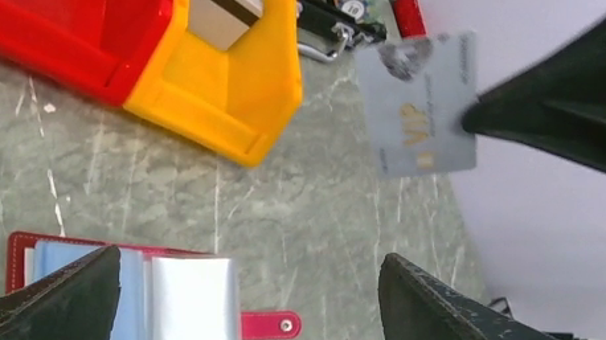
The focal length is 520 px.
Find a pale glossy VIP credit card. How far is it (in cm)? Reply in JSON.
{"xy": [418, 80], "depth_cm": 24.0}
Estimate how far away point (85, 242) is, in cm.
31.7
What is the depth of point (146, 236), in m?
0.35
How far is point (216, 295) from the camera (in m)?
0.35
